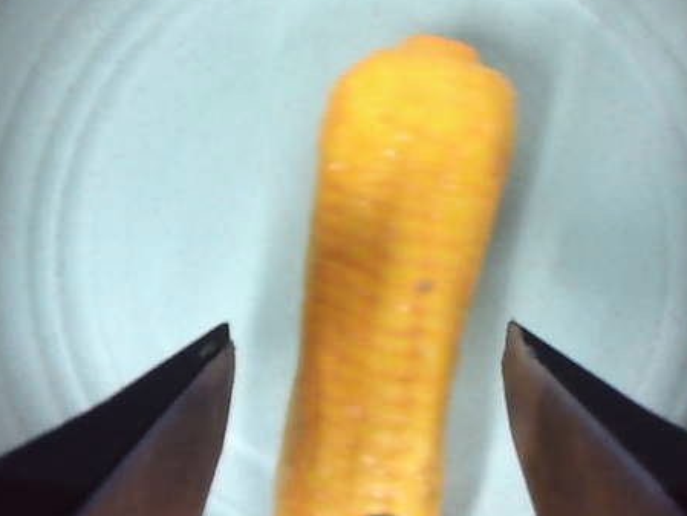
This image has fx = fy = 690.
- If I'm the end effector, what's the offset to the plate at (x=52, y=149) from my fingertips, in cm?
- left by 7.6 centimetres, up by 2.5 centimetres and forward by 4.5 centimetres
